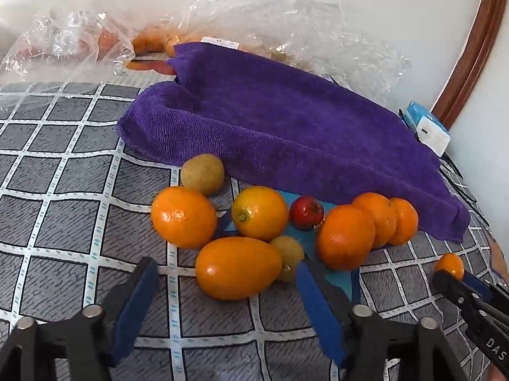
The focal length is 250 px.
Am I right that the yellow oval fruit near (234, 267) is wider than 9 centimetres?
Nope.
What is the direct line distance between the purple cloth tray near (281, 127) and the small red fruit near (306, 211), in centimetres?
~11.2 centimetres.
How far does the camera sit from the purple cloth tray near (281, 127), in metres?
~0.234 metres.
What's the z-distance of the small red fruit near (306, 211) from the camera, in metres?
~0.152 metres.
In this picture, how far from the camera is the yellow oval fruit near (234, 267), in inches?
~4.2 inches.
